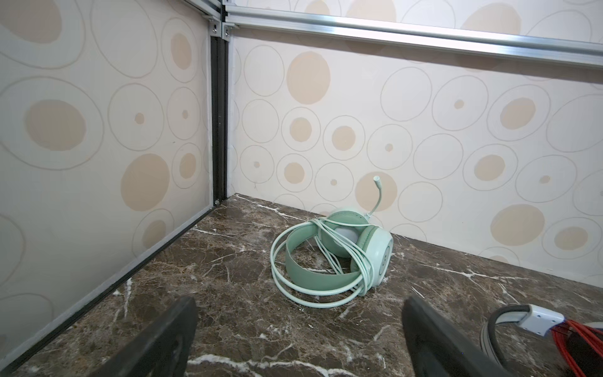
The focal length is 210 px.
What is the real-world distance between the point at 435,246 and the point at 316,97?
0.467 metres

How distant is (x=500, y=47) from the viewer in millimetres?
382

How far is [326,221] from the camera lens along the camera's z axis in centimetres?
42.7

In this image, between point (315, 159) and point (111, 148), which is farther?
point (315, 159)

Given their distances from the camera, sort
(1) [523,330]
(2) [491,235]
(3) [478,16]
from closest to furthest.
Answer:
(1) [523,330]
(3) [478,16]
(2) [491,235]

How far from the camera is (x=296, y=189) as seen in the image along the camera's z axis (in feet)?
1.974

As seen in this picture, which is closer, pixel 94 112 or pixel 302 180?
pixel 94 112

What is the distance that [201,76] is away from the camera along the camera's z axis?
491 mm

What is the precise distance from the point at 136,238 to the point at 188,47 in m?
0.374

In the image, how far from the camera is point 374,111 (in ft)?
1.626

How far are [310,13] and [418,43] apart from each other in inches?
9.08

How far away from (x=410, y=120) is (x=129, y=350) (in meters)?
0.556

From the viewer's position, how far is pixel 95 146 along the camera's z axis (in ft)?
1.005

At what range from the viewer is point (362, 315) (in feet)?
1.099

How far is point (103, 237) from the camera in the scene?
34.3 cm

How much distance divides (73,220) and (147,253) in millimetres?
160

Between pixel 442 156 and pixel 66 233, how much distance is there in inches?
27.68

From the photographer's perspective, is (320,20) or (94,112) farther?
(320,20)

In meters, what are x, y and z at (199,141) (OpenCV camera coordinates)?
(-0.250, -0.111, 0.530)

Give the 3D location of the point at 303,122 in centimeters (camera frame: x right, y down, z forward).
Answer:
(1.1, -15.8, 53.9)

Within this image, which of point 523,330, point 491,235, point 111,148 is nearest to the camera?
point 111,148

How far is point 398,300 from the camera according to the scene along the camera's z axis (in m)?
0.373

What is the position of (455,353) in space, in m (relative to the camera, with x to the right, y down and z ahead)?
(0.046, 0.045, 0.061)
